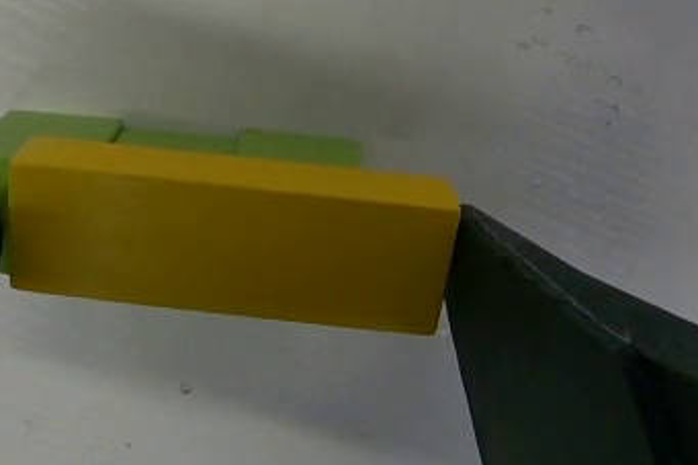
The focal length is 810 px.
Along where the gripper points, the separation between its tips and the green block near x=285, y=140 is 22 mm.
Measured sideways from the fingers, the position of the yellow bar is 10 mm right.
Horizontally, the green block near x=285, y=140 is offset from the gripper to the right.
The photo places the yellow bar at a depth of 139 mm.
